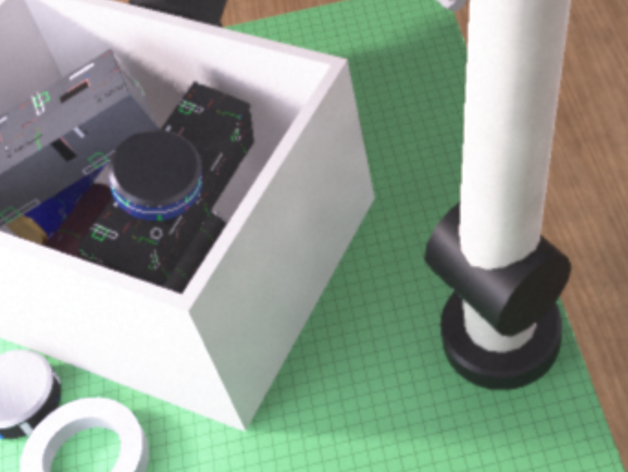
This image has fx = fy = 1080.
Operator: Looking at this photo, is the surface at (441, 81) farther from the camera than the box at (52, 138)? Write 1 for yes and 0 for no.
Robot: 1
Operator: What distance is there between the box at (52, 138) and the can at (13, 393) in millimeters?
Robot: 252
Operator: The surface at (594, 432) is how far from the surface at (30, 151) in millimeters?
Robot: 599
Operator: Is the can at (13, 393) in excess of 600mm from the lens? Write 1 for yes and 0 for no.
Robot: 1
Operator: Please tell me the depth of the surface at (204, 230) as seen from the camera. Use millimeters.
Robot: 1121
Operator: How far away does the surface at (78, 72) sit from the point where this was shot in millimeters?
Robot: 1101
